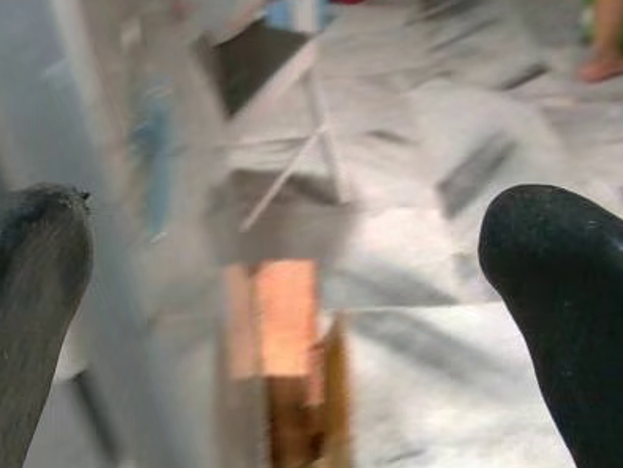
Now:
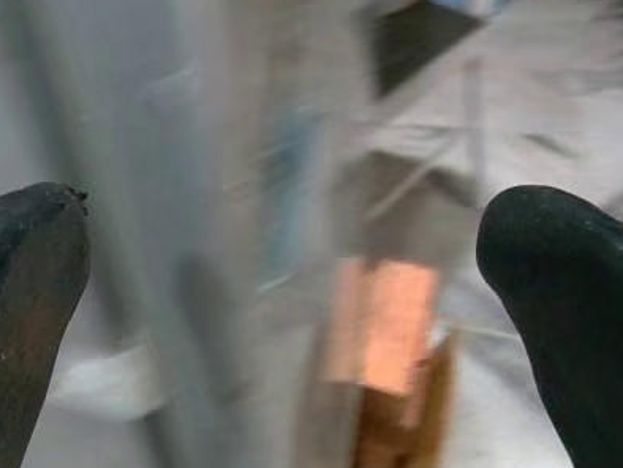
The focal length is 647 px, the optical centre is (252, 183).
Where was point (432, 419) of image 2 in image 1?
[335, 394]
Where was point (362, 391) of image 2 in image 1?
[267, 381]
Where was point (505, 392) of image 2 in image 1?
[393, 359]
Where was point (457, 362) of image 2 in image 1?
[348, 341]
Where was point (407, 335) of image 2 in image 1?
[298, 324]
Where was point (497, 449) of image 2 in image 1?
[396, 409]
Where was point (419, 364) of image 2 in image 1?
[315, 347]
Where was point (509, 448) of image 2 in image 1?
[406, 405]
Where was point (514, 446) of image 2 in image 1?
[410, 402]
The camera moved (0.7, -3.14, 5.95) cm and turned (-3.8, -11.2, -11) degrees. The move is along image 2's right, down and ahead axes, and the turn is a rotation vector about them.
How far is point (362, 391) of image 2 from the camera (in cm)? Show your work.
Same point in image 1: (267, 381)
Lens distortion: small
Without the rotation = (267, 381) rotated by (3.8, 11.2, 11) degrees = (359, 350)
Shift in y = 350 - 391 = -41 px
Pixels from centre = 350 - 183 = 167 px
Depth = (focal length * move down - pixels from centre * move ahead) / shift = (647 * (-3.14) - 167 * 5.95) / (-41) = (-2031.58 - 993.65) / (-41) = -3025.23 / (-41) = 73.8 cm
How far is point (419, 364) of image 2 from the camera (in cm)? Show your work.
Same point in image 1: (315, 347)
Lens distortion: small
Without the rotation = (315, 347) rotated by (3.8, 11.2, 11) degrees = (414, 328)
Shift in y = 328 - 364 = -36 px
Pixels from centre = 328 - 183 = 145 px
Depth = (focal length * move down - pixels from centre * move ahead) / shift = (647 * (-3.14) - 145 * 5.95) / (-36) = (-2031.58 - 862.75) / (-36) = -2894.33 / (-36) = 80.4 cm
